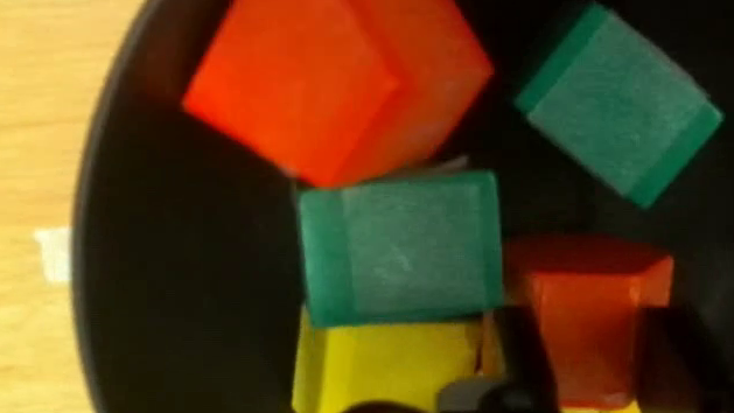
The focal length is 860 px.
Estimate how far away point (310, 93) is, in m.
0.13
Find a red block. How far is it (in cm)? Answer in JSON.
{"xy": [344, 69], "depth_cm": 13.0}
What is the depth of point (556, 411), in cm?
12.6
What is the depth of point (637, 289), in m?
0.16
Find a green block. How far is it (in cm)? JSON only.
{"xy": [614, 100], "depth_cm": 17.4}
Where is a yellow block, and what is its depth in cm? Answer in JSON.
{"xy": [370, 361], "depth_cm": 17.0}
